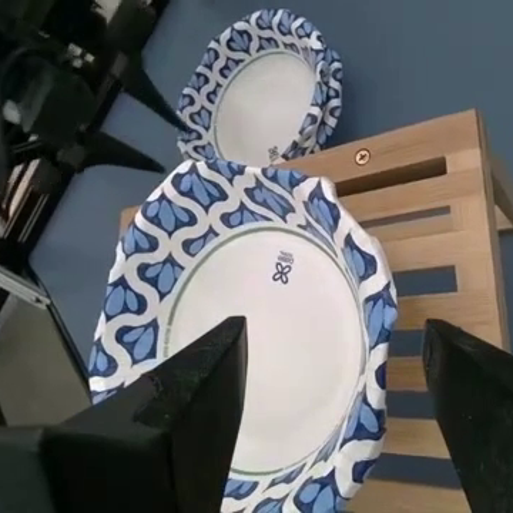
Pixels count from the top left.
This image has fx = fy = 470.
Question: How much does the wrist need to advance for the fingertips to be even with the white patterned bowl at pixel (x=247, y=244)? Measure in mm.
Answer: 117 mm

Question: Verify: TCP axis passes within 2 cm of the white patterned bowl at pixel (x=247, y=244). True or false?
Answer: false

